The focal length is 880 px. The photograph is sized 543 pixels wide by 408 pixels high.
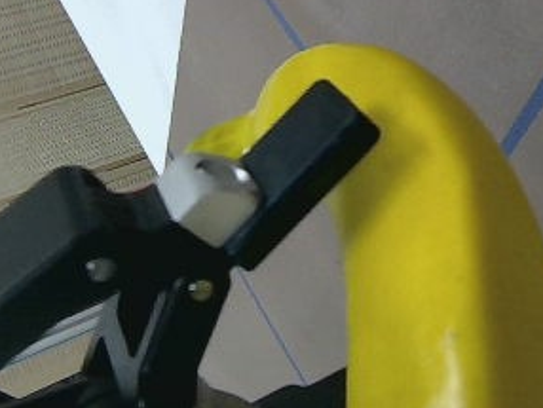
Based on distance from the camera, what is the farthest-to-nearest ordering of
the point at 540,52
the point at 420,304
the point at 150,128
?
the point at 150,128 → the point at 540,52 → the point at 420,304

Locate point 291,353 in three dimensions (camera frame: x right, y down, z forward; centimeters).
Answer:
(2.4, 17.1, 102.2)

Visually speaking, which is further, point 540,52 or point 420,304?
point 540,52

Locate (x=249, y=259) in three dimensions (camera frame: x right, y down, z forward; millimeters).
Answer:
(-5, 12, 197)

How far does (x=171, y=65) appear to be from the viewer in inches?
52.31

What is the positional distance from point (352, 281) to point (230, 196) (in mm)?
39

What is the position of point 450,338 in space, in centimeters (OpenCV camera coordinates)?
(3.6, 2.7, 17.3)

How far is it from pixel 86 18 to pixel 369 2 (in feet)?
3.623

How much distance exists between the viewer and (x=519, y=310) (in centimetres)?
17.8

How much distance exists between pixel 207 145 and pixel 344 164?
0.204 feet

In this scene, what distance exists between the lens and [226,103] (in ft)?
3.003

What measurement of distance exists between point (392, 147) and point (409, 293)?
0.123ft

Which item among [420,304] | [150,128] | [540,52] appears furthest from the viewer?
[150,128]

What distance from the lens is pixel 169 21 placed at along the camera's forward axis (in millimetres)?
1265

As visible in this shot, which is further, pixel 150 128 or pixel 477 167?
pixel 150 128

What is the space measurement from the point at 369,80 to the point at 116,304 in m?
0.081

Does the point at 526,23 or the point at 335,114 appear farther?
the point at 526,23

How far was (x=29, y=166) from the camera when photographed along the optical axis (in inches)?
87.30

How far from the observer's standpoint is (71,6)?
1.691m

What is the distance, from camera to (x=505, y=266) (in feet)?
0.592

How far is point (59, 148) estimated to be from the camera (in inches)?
88.86

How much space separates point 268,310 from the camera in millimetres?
1034

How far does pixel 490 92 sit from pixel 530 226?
363 mm
